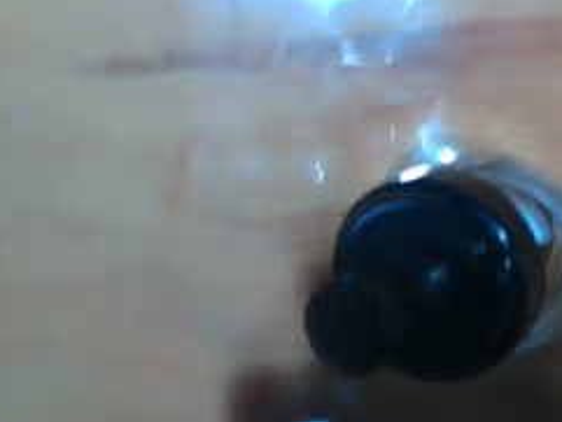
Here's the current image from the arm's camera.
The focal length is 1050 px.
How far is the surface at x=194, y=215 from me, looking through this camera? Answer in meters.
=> Looks like 0.428m.
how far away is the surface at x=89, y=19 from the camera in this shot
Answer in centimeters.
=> 41.9cm, roughly.
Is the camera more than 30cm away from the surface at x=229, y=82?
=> Yes
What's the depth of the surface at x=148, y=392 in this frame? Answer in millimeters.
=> Roughly 439mm from the viewpoint.
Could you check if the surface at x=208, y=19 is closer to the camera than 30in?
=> Yes
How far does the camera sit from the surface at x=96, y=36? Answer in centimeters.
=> Roughly 42.0cm.
